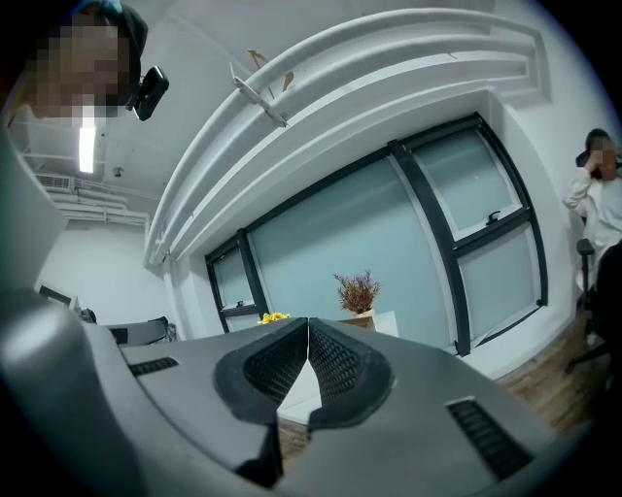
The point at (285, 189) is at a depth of 44.6 in.
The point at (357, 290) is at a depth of 24.6 in.
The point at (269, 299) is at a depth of 57.3 in.
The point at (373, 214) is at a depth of 40.5 in.
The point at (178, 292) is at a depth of 74.0 in.
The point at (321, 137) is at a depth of 34.9 in.
